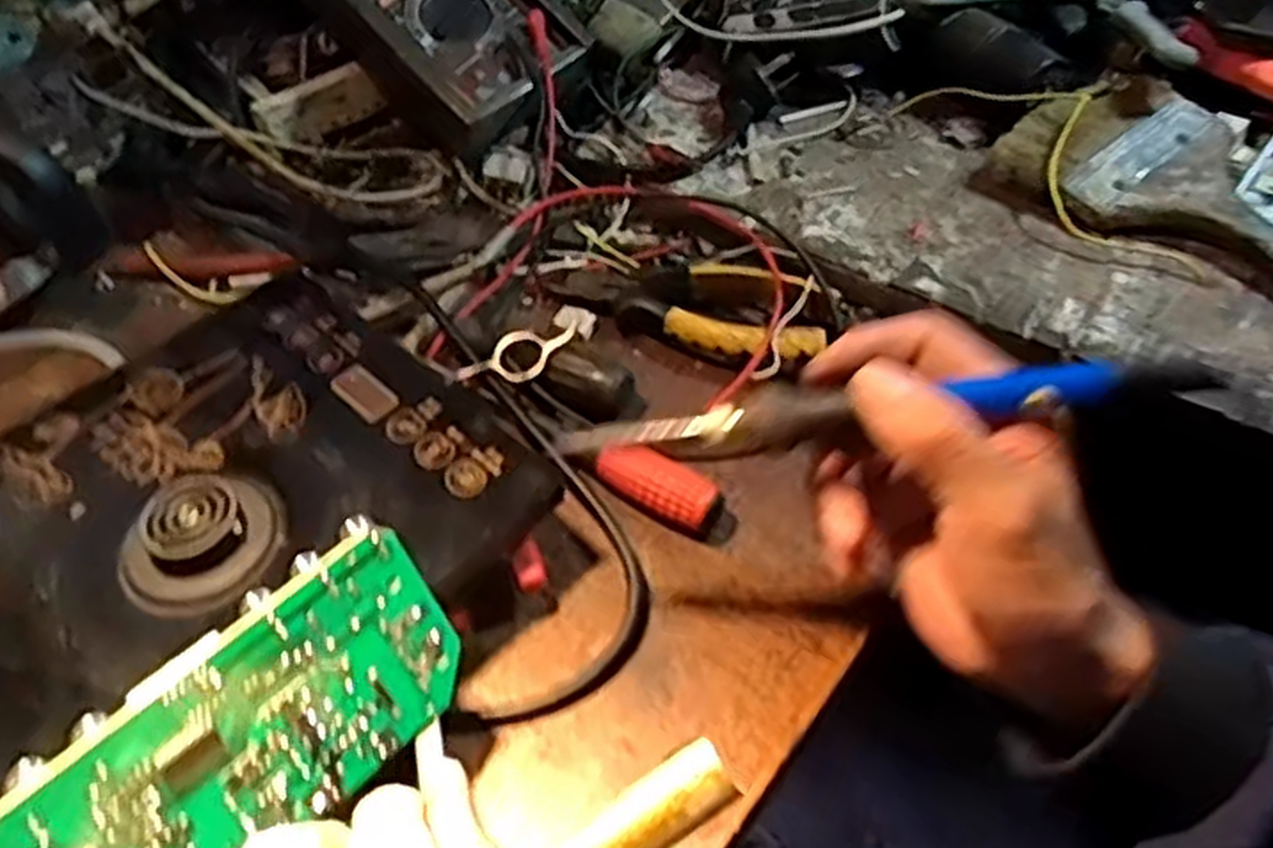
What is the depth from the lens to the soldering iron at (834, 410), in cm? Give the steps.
Edge pixels: (557, 449), (1208, 368)
Real size parallel to the image plane ≈ 22.3 cm
Size in pixels = √((1208 − 557)² + (449 − 368)²) = 656 px
Focal length ≈ 1010 px
Depth = focal length × real size / size in pixels = 1010 × 22.3 / 656 = 34.3 cm
